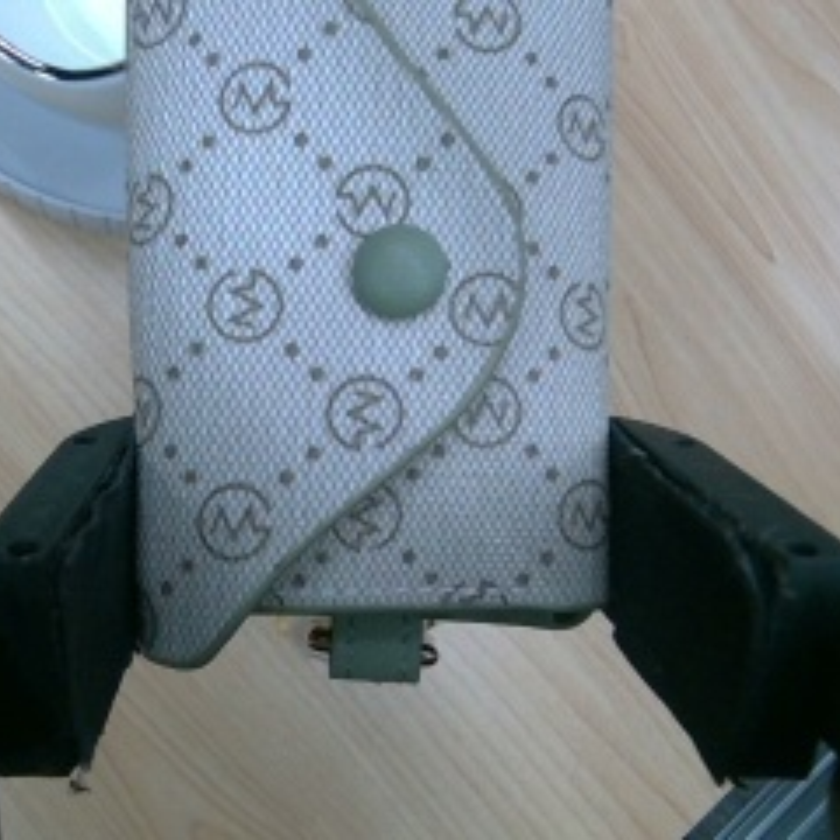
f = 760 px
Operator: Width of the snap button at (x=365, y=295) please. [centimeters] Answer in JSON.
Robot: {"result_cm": 1.0}
